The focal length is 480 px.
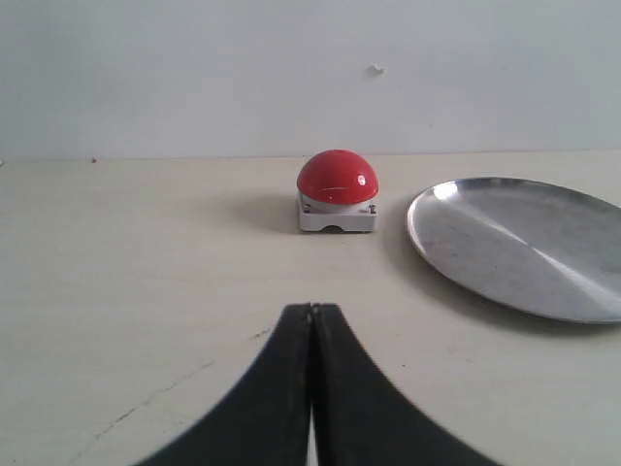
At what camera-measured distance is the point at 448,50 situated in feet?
2.248

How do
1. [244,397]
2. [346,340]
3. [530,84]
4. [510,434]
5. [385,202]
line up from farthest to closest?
[530,84]
[385,202]
[510,434]
[346,340]
[244,397]

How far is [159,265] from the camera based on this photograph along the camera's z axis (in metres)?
0.495

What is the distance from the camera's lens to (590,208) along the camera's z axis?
572mm

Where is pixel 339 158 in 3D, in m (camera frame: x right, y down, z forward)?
(0.034, -0.059, 0.533)

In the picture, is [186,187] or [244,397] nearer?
[244,397]

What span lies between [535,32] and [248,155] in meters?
0.449

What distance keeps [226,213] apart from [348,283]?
0.659ft

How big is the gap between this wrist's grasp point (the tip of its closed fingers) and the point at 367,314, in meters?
0.314

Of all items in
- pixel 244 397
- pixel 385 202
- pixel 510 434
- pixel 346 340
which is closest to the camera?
pixel 244 397

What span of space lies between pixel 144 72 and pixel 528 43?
544mm

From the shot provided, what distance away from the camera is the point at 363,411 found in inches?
2.84

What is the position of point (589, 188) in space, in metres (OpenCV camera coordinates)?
(0.368, -0.030, 0.633)

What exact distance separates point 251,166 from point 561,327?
0.456m

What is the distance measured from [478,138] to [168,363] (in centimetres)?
58.8

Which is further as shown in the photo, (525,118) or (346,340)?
(525,118)

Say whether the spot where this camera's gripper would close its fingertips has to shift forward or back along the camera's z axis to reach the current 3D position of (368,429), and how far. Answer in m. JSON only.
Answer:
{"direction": "back", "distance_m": 0.053}

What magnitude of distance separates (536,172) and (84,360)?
2.003ft

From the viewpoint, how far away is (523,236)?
0.529 metres

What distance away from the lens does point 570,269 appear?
477 millimetres

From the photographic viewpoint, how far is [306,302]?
437mm

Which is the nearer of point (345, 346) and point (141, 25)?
point (345, 346)

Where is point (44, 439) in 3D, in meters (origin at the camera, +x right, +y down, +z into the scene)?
(-0.178, 0.153, 0.323)

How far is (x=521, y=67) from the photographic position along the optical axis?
2.314ft

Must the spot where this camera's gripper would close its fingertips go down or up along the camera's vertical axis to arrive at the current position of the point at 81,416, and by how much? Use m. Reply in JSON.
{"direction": "down", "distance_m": 0.112}

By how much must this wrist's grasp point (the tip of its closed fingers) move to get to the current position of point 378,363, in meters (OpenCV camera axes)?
(0.053, 0.087, 0.254)

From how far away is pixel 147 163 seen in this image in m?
0.731
